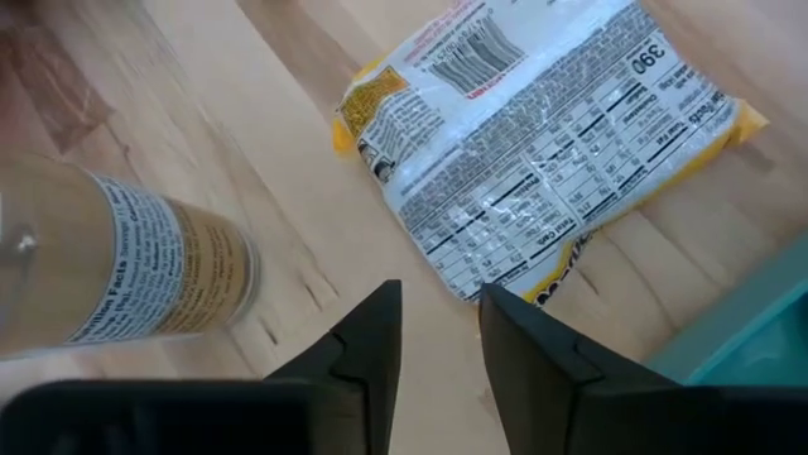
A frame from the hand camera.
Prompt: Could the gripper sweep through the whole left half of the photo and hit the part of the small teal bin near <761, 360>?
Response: no

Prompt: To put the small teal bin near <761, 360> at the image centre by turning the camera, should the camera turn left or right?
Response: right

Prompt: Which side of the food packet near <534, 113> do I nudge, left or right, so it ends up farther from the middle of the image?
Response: left

